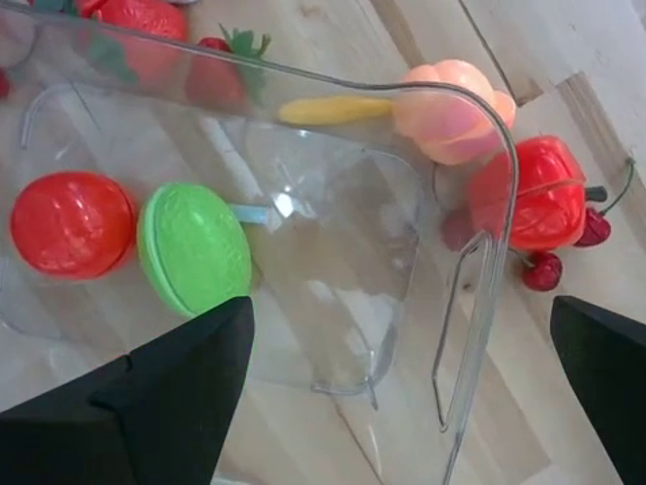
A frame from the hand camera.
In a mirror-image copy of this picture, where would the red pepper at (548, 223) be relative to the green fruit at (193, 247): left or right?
left

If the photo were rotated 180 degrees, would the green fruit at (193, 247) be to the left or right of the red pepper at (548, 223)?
right

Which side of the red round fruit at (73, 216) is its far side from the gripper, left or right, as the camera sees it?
left

